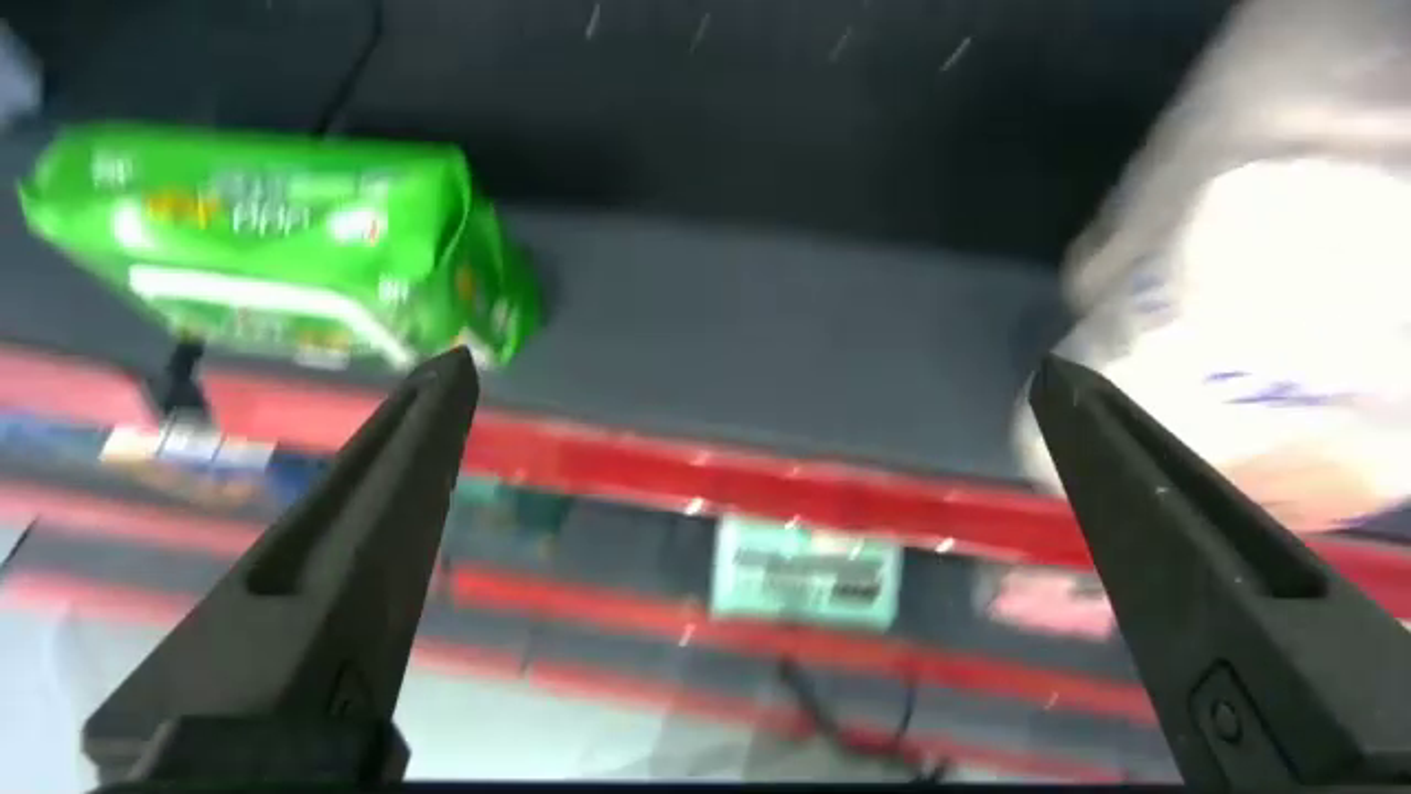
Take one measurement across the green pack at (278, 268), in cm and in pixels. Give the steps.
True span ≈ 10.2 cm
Edges: (272, 354), (288, 134)
Apparent span = √((288 − 272)² + (354 − 134)²) = 221 px
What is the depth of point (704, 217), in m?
0.416
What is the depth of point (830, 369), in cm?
37.1
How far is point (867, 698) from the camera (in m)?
1.005
